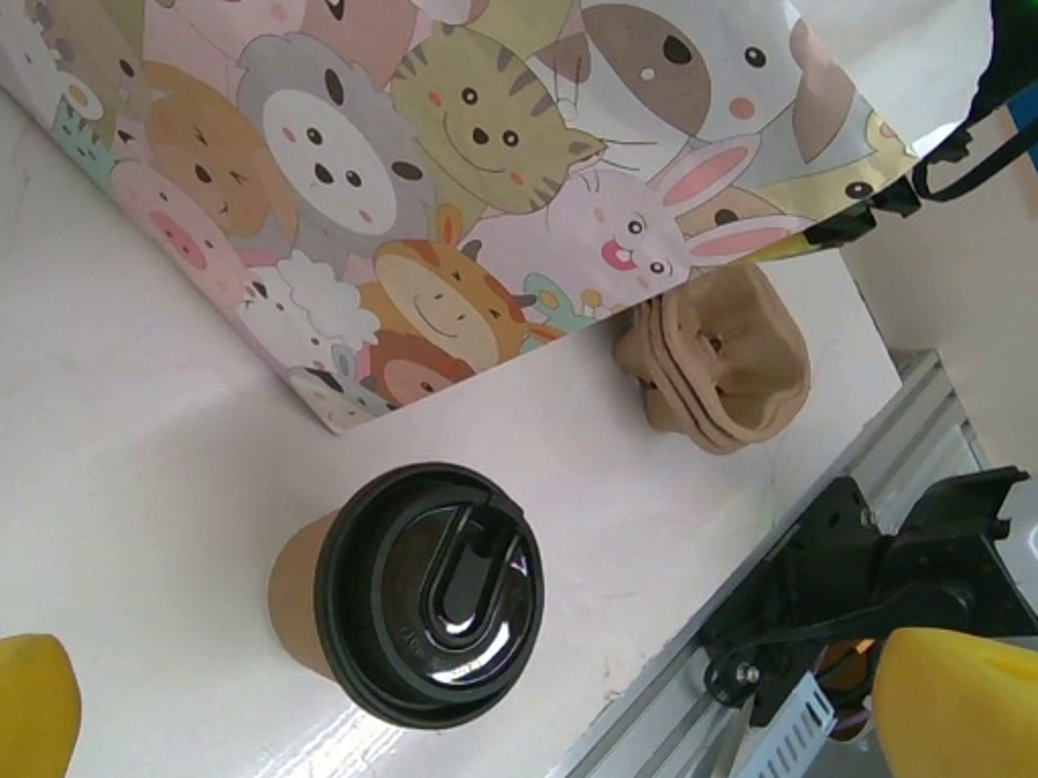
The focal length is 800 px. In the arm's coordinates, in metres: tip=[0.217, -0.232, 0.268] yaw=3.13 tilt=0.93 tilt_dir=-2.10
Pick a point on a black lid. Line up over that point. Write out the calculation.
Black lid: at (429, 586)
Going straight down, the gripper lands at: (93, 654)
Gap right in the picture ≈ 0.082 m
Gap up in the picture ≈ 0.021 m
Picture right, in the arm's axes = (cos(yaw), sin(yaw)) = (cos(3.13), sin(3.13)) = (-1.000, 0.012)
Picture up, in the arm's axes = (-sin(yaw), cos(yaw)) = (-0.012, -1.000)
Move = gap right * picture right + gap up * picture up = 0.082 * (-1.000, 0.012) + 0.021 * (-0.012, -1.000) = (-0.082, -0.020) m
Goal = tip + move = (0.217, -0.232) + (-0.082, -0.020) = (0.135, -0.252) m
Length of the move = sqrt((-0.082)^2 + (-0.020)^2) = 0.084 m
Lined up before the move (within 0.02 m)? 0.084 >= 0.02, so no
